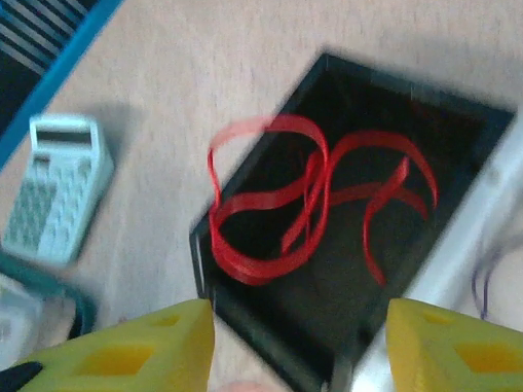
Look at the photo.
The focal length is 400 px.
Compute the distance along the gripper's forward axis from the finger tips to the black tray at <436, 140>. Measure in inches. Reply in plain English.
Close to 6.1 inches.
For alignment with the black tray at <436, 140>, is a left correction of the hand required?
No.
